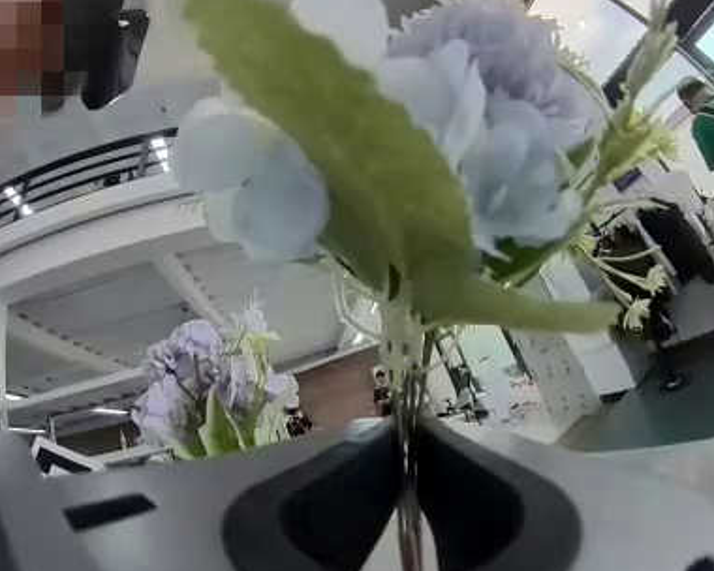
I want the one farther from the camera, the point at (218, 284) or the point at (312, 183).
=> point at (218, 284)
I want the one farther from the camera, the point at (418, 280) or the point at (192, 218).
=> point at (192, 218)
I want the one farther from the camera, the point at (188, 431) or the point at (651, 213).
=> point at (651, 213)
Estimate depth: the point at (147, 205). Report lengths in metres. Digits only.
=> 1.81
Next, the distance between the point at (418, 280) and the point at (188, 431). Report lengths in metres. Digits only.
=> 0.23
